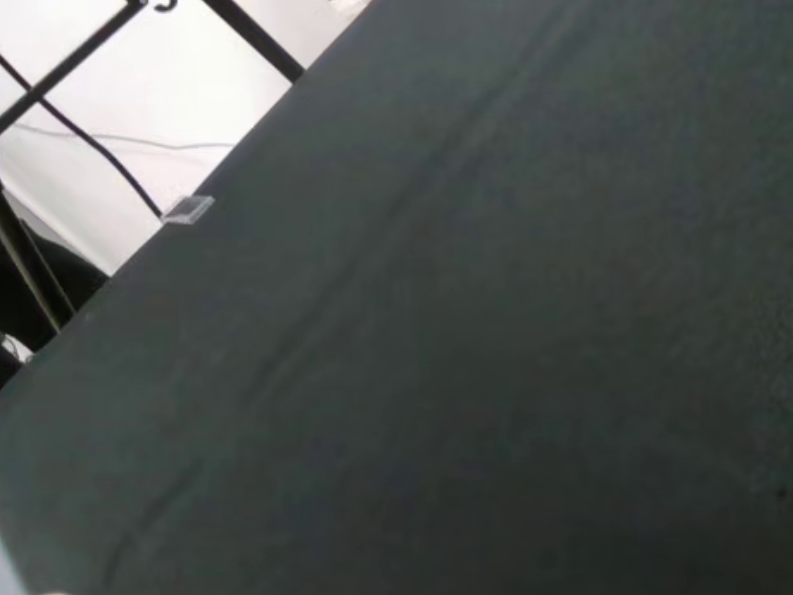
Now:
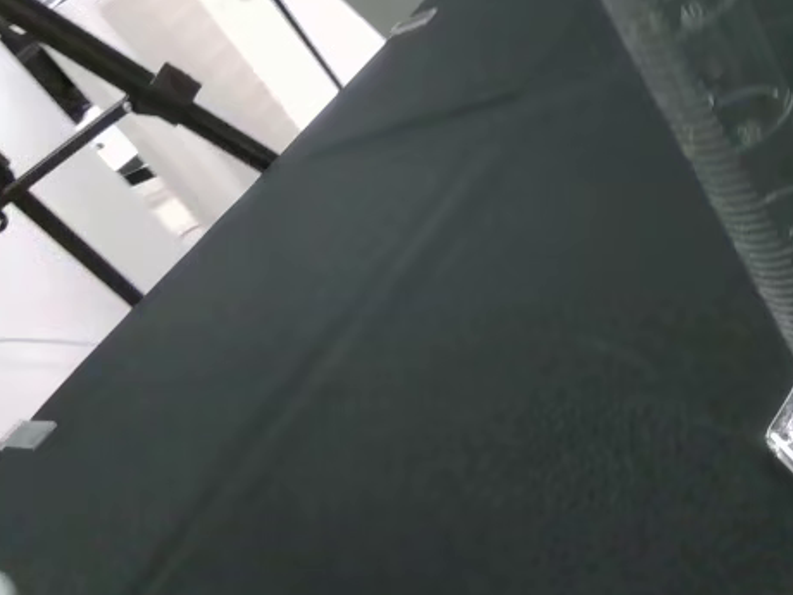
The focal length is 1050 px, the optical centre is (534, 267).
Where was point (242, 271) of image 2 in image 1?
[400, 39]
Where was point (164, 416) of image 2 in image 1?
[314, 189]
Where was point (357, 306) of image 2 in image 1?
[518, 66]
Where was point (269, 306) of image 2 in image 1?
[425, 73]
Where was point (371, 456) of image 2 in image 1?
[523, 227]
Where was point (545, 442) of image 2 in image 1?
[733, 209]
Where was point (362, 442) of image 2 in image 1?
[514, 213]
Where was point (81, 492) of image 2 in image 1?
[231, 265]
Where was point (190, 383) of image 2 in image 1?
[341, 155]
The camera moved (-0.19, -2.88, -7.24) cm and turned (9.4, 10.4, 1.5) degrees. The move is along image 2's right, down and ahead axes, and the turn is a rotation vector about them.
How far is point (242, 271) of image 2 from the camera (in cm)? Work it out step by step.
Same point in image 1: (400, 39)
Lens distortion: small
With the camera's turn undone = (400, 39) rotated by (-9.4, -10.4, -1.5) degrees = (200, 216)
Shift in y = 216 - 271 = -55 px
Pixels from centre = 216 - 267 = -51 px
Depth = (focal length · move down - pixels from centre · move ahead) / shift = (1050 · (-2.88) - (-51) · (-7.24)) / (-55) = (-3024 - 369.24) / (-55) = -3393.24 / (-55) = 61.7 cm
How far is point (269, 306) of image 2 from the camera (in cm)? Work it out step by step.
Same point in image 1: (425, 73)
Lens distortion: small
With the camera's turn undone = (425, 73) rotated by (-9.4, -10.4, -1.5) degrees = (227, 250)
Shift in y = 250 - 306 = -56 px
Pixels from centre = 250 - 267 = -17 px
Depth = (focal length · move down - pixels from centre · move ahead) / shift = (1050 · (-2.88) - (-17) · (-7.24)) / (-56) = (-3024 - 123.08) / (-56) = -3147.08 / (-56) = 56.2 cm
